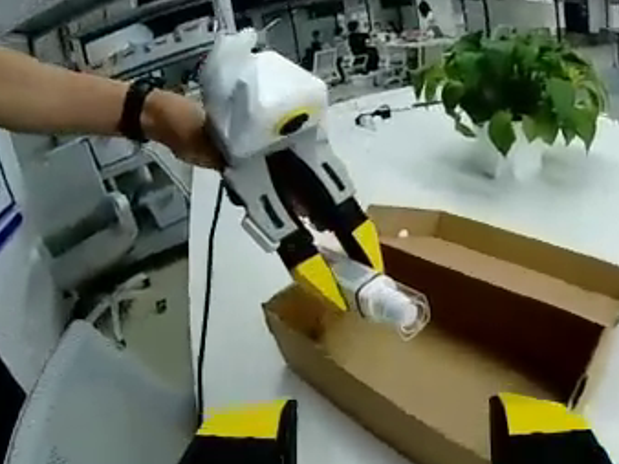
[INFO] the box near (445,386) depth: 33.8 centimetres
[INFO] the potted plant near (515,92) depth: 55.4 centimetres
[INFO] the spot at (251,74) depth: 22.1 centimetres
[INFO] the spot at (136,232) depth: 193.3 centimetres
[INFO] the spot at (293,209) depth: 31.3 centimetres
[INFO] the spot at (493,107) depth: 57.9 centimetres
